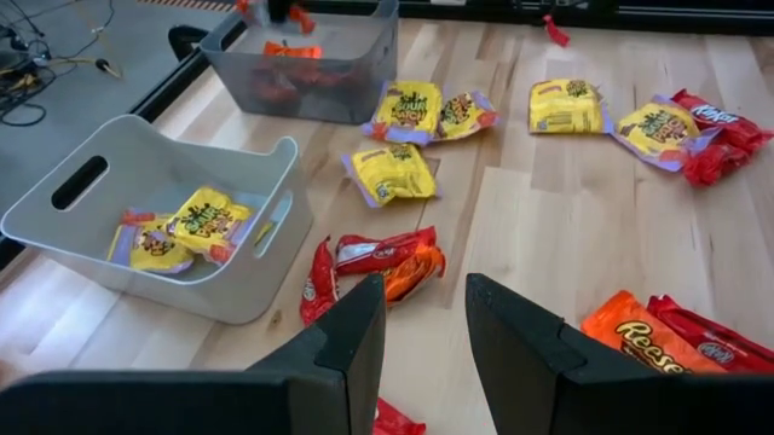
Q1. If the gripper closed right now aiming at the yellow candy at (569, 109), on which side of the gripper, from the camera's view, would the yellow candy at (569, 109) be left behind, right or left?
a: left
b: right
A1. b

Q2. On a mirror-reversed display of this view, which side of the red packet at (740, 355) would the yellow candy at (569, 109) show up on, left or right?
a: left
b: right
A2. b

Q3. To drag the red packet at (740, 355) toward the centre of the photo, which way should it be pulled, right or left?
a: right
b: left
A3. b

Q4. If a printer prints this photo starting from its bottom edge, which of the yellow candy at (569, 109) or the red packet at (740, 355) gets printed first?
a: the yellow candy
b: the red packet
A4. b

